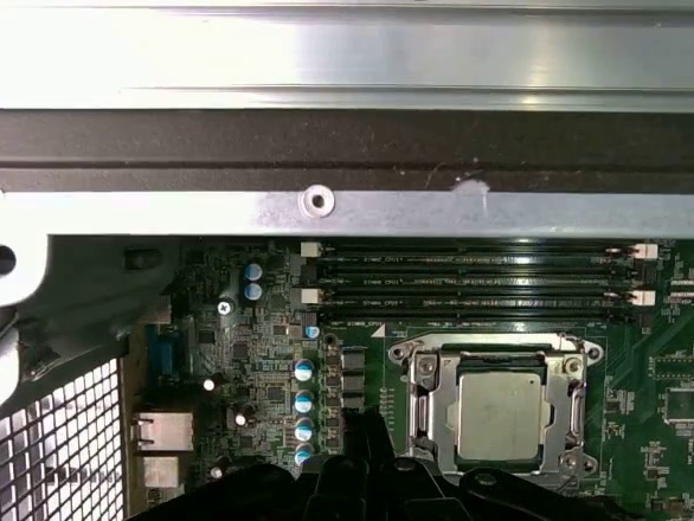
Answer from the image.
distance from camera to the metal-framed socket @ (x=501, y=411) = 22 centimetres
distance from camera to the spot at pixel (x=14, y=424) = 12 centimetres
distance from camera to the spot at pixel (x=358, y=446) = 13 centimetres
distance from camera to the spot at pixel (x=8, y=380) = 9 centimetres
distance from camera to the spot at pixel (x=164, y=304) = 20 centimetres
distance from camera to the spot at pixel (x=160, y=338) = 22 centimetres
